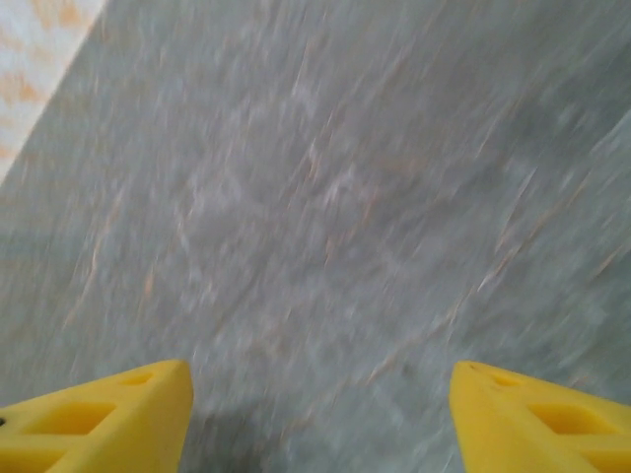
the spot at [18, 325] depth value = 53 centimetres
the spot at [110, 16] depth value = 43 centimetres
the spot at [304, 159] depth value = 23 centimetres
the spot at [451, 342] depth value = 17 centimetres
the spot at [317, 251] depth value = 22 centimetres
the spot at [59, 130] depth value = 50 centimetres
